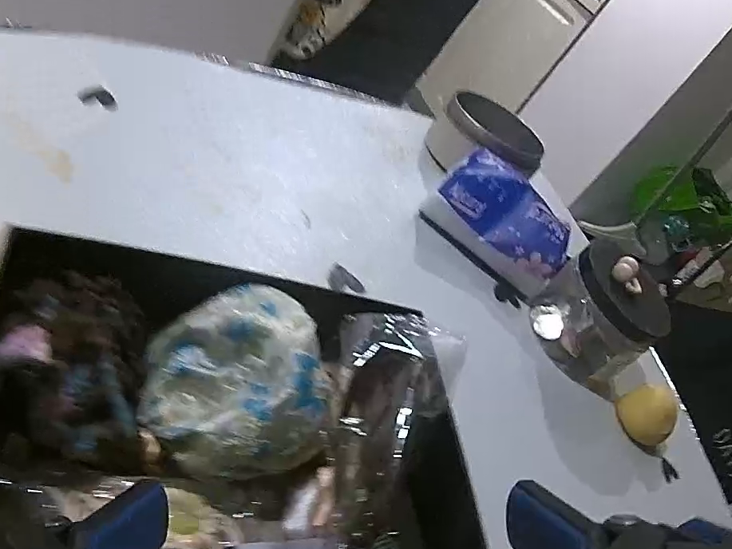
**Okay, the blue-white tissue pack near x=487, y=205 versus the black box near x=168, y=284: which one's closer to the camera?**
black box

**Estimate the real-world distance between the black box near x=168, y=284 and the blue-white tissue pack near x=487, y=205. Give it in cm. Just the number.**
29.9

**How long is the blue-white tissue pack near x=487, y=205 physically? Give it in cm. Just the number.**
11.8

